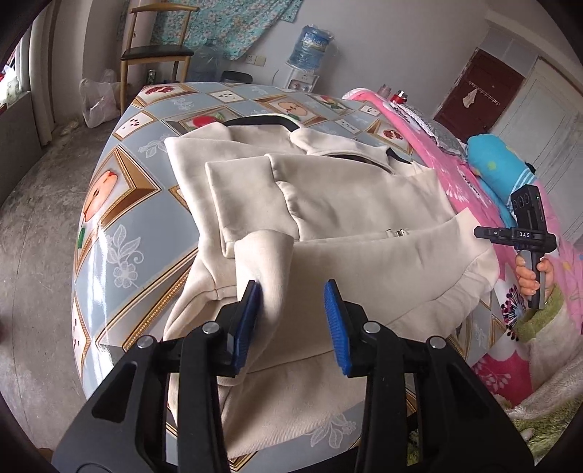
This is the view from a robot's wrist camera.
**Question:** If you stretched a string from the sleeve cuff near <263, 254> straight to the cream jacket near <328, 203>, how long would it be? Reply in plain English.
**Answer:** Going straight from the sleeve cuff near <263, 254> to the cream jacket near <328, 203> covers 0.149 m.

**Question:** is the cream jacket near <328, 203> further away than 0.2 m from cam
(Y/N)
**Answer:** Y

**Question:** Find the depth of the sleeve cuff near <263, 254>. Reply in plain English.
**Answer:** The image puts the sleeve cuff near <263, 254> at a depth of 0.123 m.

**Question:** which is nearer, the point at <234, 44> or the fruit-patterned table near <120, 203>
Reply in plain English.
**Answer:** Of the point at <234, 44> and the fruit-patterned table near <120, 203>, the lower depth value goes to the fruit-patterned table near <120, 203>.

